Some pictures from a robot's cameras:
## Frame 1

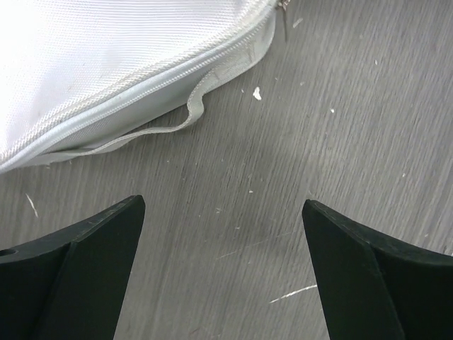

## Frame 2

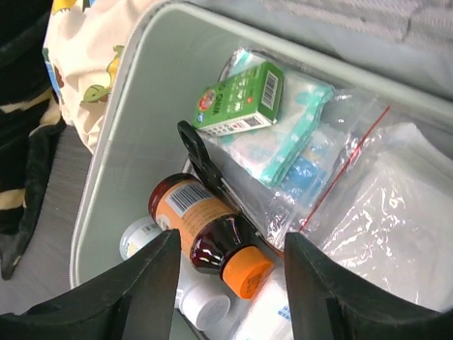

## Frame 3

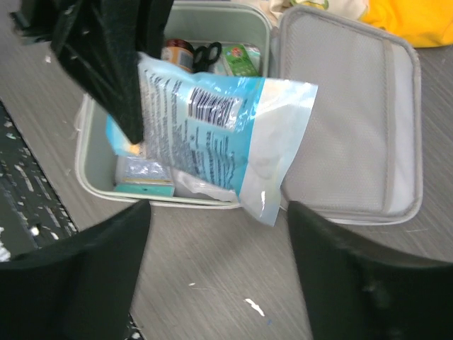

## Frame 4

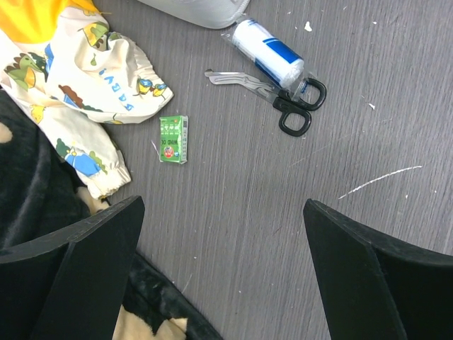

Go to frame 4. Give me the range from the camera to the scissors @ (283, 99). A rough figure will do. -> 30 centimeters.
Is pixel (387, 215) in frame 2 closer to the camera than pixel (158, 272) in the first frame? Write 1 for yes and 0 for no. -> 1
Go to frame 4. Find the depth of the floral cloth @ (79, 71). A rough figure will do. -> 33 centimeters.
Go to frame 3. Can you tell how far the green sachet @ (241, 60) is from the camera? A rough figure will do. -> 38 centimeters.
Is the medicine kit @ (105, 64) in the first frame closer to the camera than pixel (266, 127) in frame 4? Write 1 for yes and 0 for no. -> 1
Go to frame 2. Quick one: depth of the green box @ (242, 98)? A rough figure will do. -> 22 centimeters.
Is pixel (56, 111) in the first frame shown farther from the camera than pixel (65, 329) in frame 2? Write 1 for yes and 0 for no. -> 1
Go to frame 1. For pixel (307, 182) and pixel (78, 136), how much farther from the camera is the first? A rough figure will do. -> 6 centimeters.
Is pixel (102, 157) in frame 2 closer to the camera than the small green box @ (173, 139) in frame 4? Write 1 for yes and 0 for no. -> 1
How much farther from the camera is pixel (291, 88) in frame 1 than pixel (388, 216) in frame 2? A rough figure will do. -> 6 centimeters.
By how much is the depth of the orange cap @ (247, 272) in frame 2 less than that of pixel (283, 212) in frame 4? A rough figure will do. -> 10 centimeters.
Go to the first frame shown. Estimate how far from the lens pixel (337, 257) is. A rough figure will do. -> 10 centimeters.
